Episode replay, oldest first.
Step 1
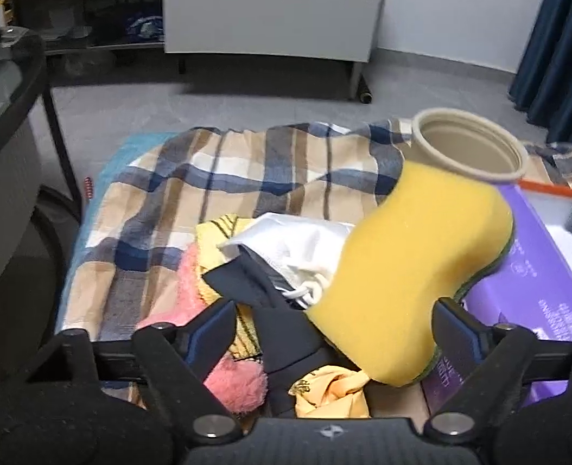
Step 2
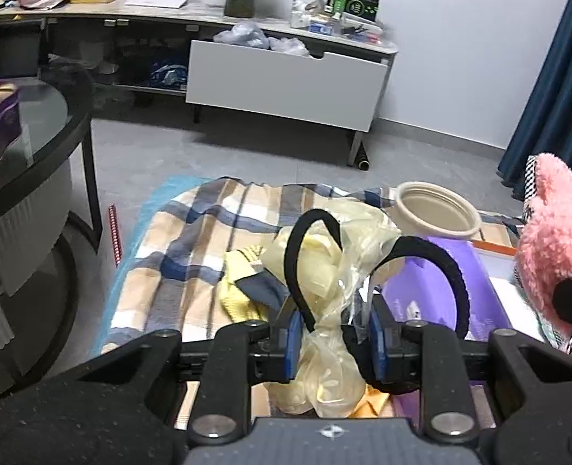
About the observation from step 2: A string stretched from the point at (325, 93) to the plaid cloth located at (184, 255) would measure 31 inches.
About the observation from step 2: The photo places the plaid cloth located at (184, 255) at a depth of 13 inches.
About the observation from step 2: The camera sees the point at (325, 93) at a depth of 39 inches.
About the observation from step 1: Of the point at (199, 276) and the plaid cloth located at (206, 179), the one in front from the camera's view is the point at (199, 276).
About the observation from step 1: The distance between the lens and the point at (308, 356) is 7 inches.
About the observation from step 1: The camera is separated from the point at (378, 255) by 6 inches.
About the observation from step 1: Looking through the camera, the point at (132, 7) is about 36 inches away.
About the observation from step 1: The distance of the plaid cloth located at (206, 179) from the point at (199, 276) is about 4 inches.
